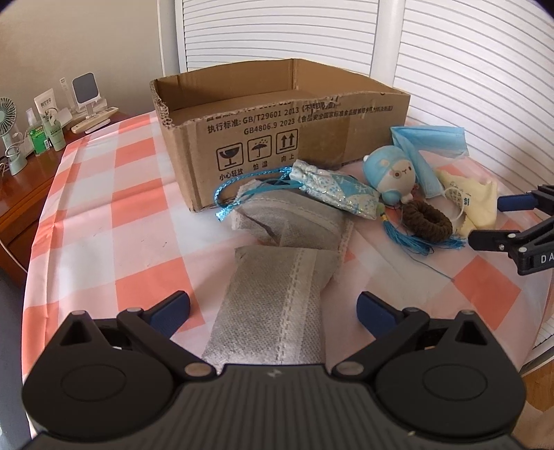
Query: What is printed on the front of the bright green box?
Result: The box is brown; it has small dark symbols
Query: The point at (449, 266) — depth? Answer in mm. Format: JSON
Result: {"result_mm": 169}
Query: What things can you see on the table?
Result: An open box, grey pouches, blue packets and small round objects
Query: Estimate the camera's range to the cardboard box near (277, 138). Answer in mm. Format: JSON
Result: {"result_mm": 191}
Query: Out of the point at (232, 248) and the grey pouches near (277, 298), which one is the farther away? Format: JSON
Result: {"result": "point at (232, 248)"}
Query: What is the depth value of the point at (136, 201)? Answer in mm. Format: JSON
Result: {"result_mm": 218}
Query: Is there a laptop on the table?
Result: No, there is no laptop on the table.
